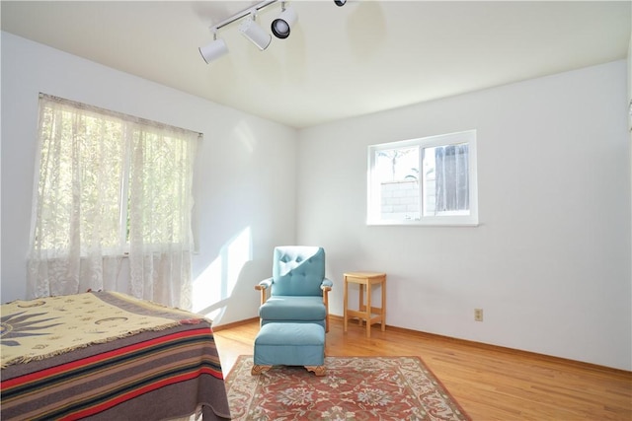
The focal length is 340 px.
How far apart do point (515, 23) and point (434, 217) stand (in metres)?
2.02

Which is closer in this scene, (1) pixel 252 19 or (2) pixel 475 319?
(1) pixel 252 19

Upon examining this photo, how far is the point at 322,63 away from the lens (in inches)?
116

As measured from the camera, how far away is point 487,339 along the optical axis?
3.37 m

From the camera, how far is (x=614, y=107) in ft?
9.36

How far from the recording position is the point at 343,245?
4480 mm

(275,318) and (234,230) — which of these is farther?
(234,230)

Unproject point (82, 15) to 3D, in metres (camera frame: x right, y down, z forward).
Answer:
(-1.58, -1.32, 2.31)

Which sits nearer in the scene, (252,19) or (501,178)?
(252,19)

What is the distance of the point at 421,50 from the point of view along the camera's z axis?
271cm

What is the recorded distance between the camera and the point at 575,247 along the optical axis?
2979mm

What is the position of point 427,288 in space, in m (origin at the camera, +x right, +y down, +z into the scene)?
(1.23, 0.86, 3.78)

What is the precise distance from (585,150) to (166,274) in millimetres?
3989

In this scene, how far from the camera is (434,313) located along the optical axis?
371cm

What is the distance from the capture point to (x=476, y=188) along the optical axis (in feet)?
11.7

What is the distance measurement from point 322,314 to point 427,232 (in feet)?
5.02

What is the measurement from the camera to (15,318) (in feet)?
6.11

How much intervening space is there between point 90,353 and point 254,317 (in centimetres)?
303

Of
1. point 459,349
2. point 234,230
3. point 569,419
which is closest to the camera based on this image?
point 569,419

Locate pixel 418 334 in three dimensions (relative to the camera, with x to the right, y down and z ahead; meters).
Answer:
(1.13, 1.37, 3.77)

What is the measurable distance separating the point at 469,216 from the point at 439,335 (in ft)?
4.30

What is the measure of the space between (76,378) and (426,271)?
3.27 meters

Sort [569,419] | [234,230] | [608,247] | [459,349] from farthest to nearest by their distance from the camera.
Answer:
[234,230] → [459,349] → [608,247] → [569,419]
